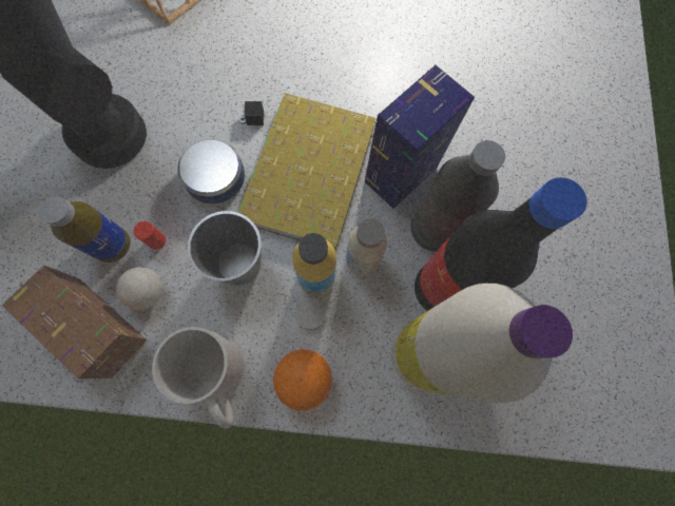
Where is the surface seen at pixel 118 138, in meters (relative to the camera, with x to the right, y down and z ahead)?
(-0.296, -0.155, 0.575)

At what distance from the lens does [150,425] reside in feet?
4.083

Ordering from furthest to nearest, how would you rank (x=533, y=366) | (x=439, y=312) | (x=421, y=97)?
(x=421, y=97), (x=439, y=312), (x=533, y=366)

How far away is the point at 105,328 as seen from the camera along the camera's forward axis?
1.532ft

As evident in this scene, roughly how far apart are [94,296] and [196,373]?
0.160 metres

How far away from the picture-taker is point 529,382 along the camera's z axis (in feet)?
0.942

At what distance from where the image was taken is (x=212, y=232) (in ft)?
1.706

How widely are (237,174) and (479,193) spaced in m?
0.314

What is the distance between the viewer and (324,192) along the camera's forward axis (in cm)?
57.6

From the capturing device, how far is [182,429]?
4.080 feet

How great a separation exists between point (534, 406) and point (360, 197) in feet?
1.146

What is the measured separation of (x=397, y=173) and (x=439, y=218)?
0.077 meters

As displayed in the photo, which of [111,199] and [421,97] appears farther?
[111,199]

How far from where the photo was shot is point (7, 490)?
3.903 ft

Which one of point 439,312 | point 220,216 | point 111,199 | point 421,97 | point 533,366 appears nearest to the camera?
point 533,366

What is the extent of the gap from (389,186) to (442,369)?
290 mm

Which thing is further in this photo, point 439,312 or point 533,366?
point 439,312

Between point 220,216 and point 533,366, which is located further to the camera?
point 220,216

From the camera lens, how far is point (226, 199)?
1.915ft

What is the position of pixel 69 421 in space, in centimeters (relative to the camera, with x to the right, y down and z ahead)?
(-78.5, 49.2, 124.2)

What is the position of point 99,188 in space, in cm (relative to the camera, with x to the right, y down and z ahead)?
(-33.2, -9.0, 59.2)

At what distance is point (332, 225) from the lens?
1.850 feet

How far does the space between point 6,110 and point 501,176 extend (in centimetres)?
72.7
